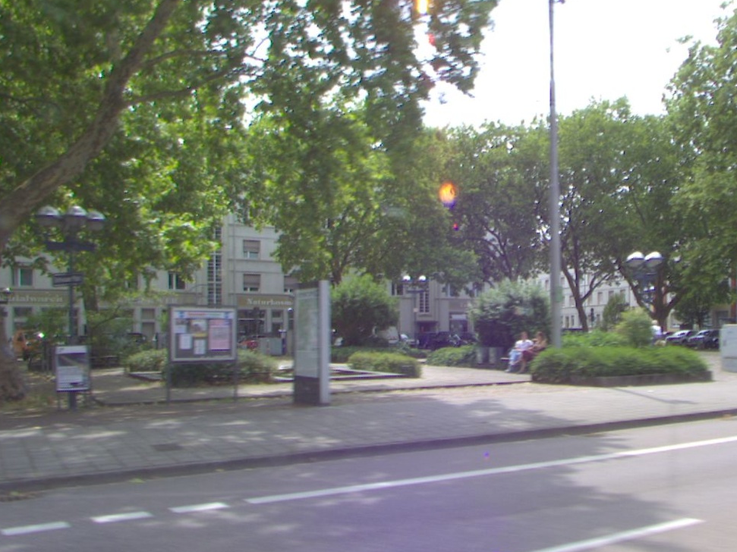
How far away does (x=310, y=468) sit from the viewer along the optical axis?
9.36 m

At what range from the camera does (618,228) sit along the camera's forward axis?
51.3 m

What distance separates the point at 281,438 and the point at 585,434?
5.04m

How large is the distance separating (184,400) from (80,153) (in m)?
5.95

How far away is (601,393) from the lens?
17.2 meters

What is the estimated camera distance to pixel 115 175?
24.1m

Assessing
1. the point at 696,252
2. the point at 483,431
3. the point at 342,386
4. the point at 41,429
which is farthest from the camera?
the point at 696,252

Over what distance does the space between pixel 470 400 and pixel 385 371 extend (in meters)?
8.00

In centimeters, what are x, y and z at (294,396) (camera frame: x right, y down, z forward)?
(-171, 275, 1785)

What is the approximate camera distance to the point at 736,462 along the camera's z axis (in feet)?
29.3

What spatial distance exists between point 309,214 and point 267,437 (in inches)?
388

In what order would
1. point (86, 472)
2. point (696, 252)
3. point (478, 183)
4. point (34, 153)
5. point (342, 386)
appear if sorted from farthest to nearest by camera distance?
1. point (478, 183)
2. point (696, 252)
3. point (34, 153)
4. point (342, 386)
5. point (86, 472)

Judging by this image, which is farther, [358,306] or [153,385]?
[358,306]

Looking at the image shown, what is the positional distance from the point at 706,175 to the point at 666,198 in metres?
7.02

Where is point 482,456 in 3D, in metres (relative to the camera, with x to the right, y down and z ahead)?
(1.56, 2.37, 9.94)

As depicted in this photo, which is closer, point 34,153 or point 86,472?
point 86,472

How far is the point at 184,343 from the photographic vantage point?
16059mm

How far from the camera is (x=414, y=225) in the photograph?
4618cm

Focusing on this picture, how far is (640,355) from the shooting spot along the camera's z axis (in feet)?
65.0

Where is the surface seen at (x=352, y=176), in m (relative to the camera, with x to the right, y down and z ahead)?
(-0.42, -2.90, 23.22)

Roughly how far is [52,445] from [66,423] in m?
2.35

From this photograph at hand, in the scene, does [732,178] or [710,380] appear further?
[732,178]

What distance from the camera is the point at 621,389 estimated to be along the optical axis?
18.2 meters
